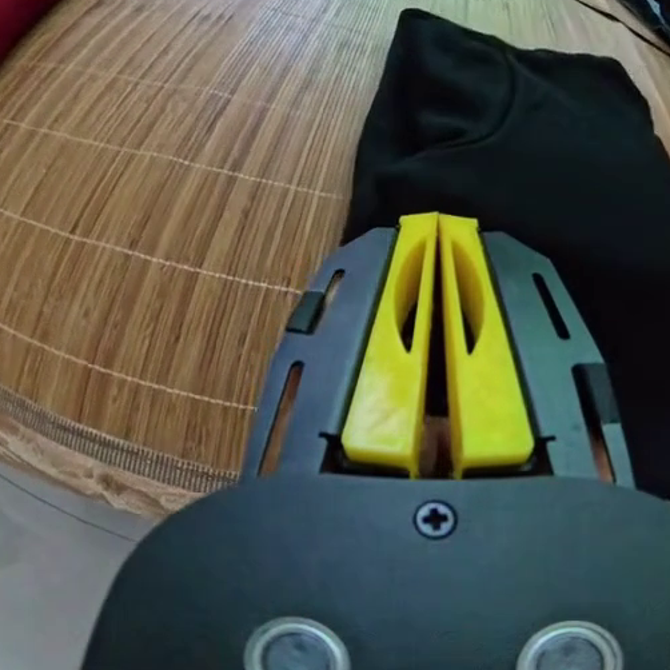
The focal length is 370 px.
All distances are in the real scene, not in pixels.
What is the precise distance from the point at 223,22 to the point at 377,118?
0.203 m

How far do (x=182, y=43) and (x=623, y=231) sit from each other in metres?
0.429

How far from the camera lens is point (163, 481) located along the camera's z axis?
0.200 m

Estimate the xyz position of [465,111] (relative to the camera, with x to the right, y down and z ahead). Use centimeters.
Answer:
(9.7, -17.3, 24.5)

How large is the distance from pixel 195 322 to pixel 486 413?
189 millimetres

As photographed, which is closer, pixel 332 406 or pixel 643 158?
pixel 332 406

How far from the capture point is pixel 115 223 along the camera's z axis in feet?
0.747

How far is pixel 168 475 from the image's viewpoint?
0.657ft

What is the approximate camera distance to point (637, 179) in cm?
25.4

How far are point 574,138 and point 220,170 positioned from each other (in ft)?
0.979

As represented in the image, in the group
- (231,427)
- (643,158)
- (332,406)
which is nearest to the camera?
(332,406)

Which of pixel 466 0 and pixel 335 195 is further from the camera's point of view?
pixel 466 0

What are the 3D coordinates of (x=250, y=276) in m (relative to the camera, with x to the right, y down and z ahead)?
(-0.052, -0.033, 0.231)

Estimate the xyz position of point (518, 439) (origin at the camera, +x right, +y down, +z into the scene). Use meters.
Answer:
(0.032, 0.021, 0.064)

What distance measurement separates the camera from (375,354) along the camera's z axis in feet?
0.272

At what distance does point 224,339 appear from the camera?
0.221m

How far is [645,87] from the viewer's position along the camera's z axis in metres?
0.345

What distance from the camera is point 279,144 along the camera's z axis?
0.255m

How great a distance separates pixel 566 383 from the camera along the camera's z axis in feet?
0.223

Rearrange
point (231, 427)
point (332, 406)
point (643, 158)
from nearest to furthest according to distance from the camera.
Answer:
1. point (332, 406)
2. point (231, 427)
3. point (643, 158)

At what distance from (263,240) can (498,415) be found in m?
0.200

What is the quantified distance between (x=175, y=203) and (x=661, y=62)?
0.835 meters

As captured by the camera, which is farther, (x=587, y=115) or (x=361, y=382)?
(x=587, y=115)
